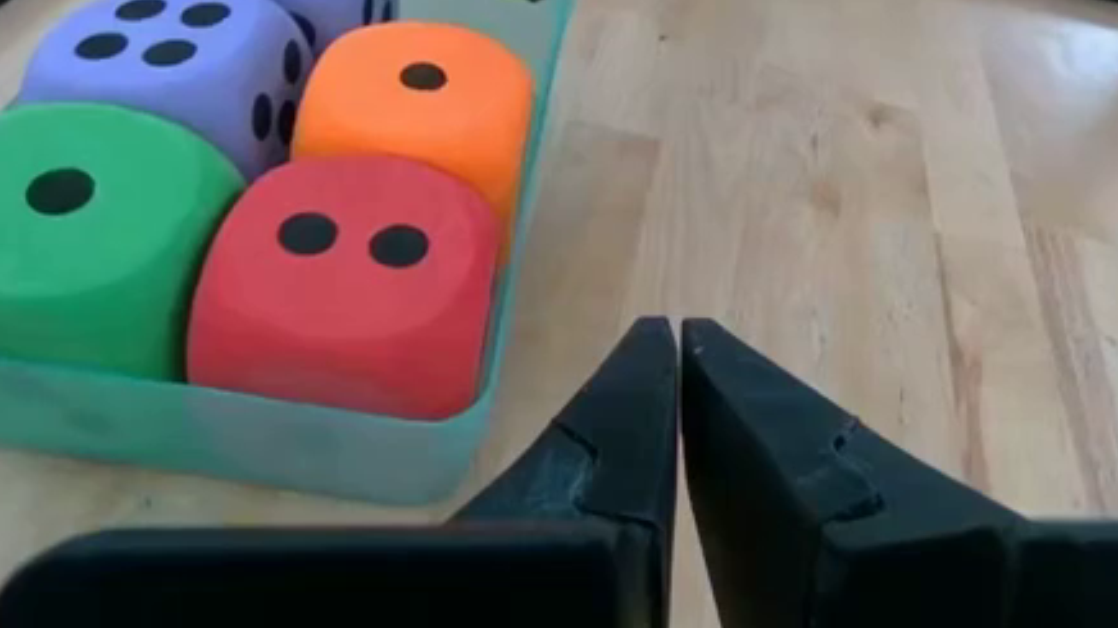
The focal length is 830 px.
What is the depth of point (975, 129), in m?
0.47
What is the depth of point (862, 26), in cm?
52.7
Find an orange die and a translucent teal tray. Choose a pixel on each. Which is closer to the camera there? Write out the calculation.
Orange die: pixel (419, 93), depth ≈ 29.3 cm
Translucent teal tray: pixel (42, 408), depth ≈ 23.3 cm
Depths: 23.3 < 29.3
Closer: translucent teal tray
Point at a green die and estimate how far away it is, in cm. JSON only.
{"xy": [47, 226], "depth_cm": 22.1}
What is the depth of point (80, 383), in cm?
21.7
